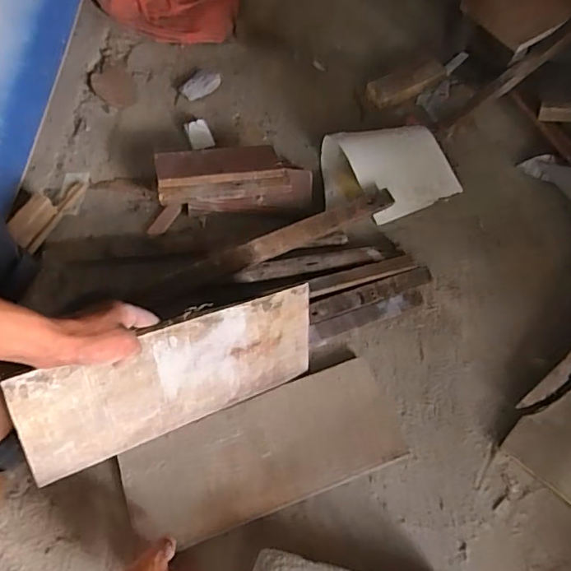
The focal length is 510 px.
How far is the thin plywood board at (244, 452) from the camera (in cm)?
65.7
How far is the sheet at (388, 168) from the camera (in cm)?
89.5
